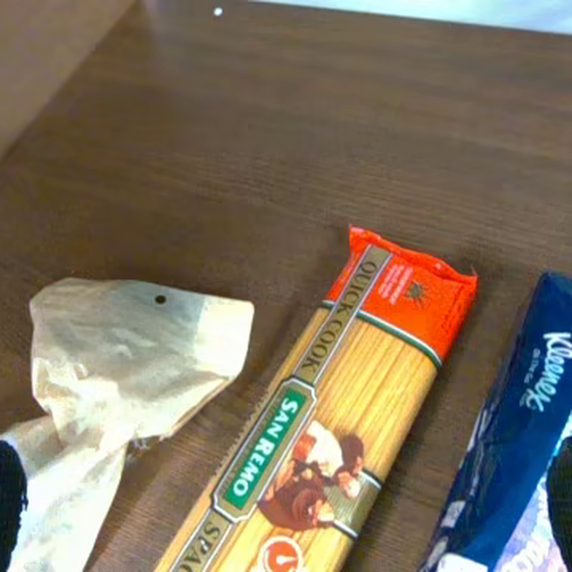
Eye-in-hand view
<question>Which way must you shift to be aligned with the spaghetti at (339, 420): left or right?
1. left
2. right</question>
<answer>2</answer>
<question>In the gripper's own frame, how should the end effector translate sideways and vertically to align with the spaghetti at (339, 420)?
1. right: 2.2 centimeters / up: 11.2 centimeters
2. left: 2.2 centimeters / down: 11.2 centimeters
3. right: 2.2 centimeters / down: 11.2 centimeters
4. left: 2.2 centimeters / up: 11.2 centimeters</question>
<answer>3</answer>
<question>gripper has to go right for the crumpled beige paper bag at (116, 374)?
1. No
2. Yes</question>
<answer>1</answer>
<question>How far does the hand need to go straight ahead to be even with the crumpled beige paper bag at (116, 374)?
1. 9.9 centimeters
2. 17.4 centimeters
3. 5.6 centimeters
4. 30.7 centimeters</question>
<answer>2</answer>
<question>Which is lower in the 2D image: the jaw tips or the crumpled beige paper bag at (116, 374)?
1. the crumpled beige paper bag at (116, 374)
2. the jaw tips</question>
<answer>2</answer>
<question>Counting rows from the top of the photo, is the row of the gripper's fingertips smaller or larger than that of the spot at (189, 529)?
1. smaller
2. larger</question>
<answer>1</answer>
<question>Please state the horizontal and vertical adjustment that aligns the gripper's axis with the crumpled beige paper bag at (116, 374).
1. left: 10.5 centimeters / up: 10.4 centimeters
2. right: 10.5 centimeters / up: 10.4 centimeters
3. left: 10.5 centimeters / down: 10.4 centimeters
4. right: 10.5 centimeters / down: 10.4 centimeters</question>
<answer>3</answer>
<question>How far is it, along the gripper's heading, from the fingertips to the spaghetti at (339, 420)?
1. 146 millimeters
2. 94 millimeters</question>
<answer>1</answer>
